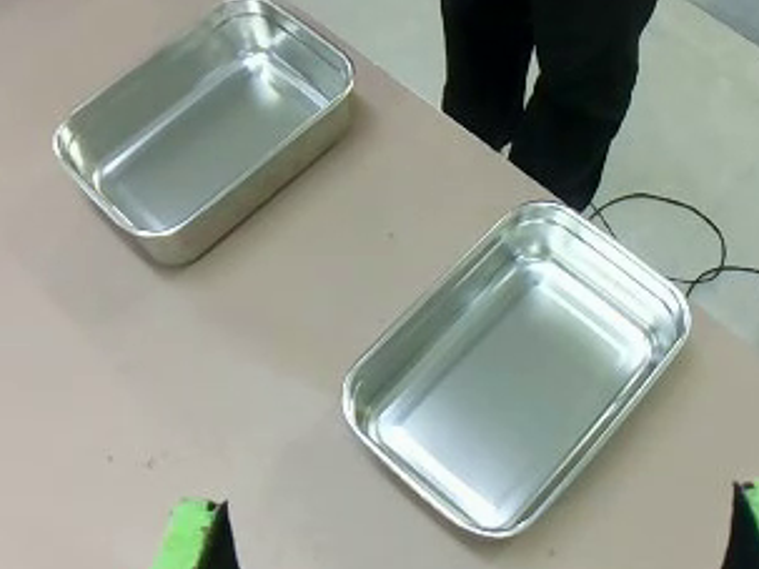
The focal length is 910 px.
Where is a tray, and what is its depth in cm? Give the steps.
Pixel: (492, 394)
Edges: (409, 482), (623, 247)
Apparent size = sqrt((623 - 409)**2 + (482 - 247)**2) = 318 px
Actual size ~ 18.6 cm
Depth = focal length * actual size / apparent size = 910 * 18.6 / 318 = 53.2 cm
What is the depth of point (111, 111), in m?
0.59
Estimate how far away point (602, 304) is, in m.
0.55
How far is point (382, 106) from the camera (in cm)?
63.6
